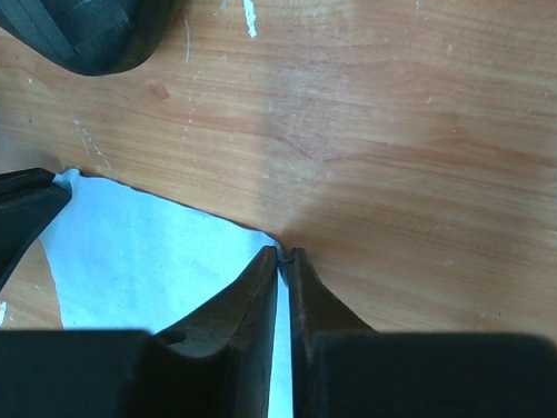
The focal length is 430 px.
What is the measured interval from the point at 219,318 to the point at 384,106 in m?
0.072

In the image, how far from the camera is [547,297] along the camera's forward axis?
0.119 meters

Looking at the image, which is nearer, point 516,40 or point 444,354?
point 444,354

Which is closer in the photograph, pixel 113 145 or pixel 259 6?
pixel 259 6

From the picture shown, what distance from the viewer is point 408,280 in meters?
0.136

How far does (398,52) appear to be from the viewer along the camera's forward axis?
0.363 feet

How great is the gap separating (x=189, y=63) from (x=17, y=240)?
109 millimetres

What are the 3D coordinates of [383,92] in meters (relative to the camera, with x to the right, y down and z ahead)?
(0.029, -0.032, 0.117)

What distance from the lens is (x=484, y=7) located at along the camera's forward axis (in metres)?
0.098

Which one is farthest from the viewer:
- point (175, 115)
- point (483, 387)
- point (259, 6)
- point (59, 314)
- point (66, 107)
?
point (59, 314)

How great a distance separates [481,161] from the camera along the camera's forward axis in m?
0.112

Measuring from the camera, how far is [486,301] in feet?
0.418

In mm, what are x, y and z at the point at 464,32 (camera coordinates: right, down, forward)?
(45, -43, 102)

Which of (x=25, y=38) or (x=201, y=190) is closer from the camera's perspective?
(x=25, y=38)

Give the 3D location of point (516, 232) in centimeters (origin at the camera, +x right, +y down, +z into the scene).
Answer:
(6.6, 0.7, 11.6)

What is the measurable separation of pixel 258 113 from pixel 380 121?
39 millimetres

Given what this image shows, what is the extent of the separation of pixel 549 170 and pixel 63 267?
0.690 feet

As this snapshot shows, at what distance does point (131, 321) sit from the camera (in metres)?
0.209

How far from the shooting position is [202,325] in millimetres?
83

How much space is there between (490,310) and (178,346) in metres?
0.099

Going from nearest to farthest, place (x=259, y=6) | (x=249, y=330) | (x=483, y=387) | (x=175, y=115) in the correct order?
(x=483, y=387) < (x=249, y=330) < (x=259, y=6) < (x=175, y=115)

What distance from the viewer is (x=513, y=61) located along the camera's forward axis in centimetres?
10.0

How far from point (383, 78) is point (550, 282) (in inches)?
2.91
